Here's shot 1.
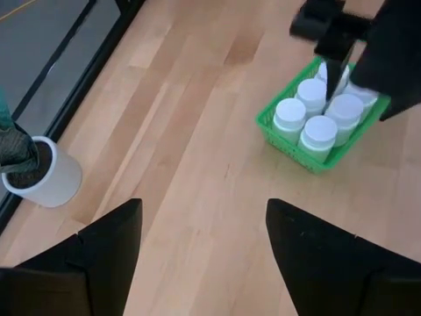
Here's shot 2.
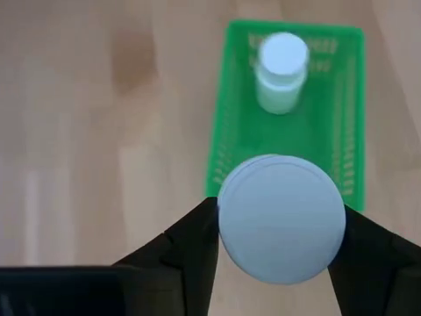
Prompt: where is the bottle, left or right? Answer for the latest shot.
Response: Right.

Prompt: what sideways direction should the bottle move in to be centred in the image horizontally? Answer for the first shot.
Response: Left.

